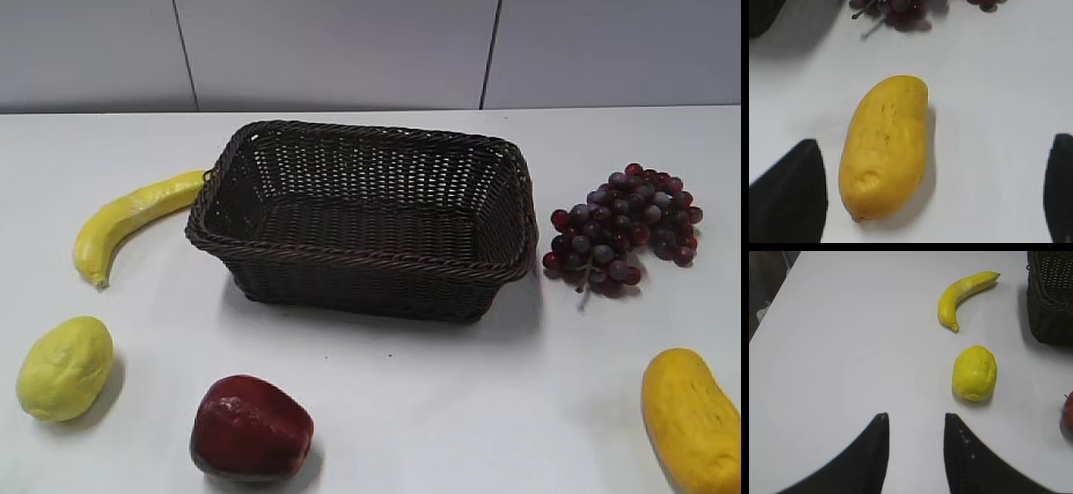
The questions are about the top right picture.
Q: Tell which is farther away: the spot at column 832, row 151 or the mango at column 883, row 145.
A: spot at column 832, row 151
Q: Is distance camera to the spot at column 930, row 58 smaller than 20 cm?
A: no
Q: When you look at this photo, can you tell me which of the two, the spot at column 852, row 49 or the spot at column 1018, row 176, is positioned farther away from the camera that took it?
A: spot at column 852, row 49
